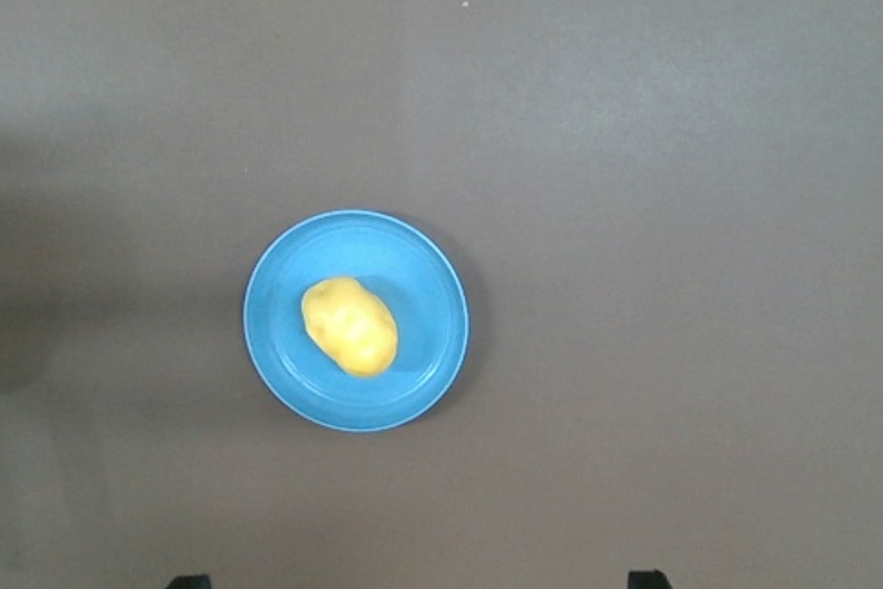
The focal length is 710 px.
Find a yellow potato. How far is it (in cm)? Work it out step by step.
Position in the image: (351, 326)
Edge pixels: (312, 285), (390, 364)
Apparent span = sqrt((390 - 312)**2 + (364 - 285)**2) = 111 px
True span ~ 9.1 cm
Depth = focal length * true span / apparent span = 710 * 9.1 / 111 = 58.2 cm
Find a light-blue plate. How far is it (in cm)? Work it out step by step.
Position in the image: (373, 248)
Edge pixels: (244, 321), (467, 321)
Apparent span = 467 - 244 = 223 px
True span ~ 19.6 cm
Depth = focal length * true span / apparent span = 710 * 19.6 / 223 = 62.4 cm
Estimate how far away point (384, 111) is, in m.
0.59
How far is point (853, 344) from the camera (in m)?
0.62
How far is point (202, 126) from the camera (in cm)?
60.3
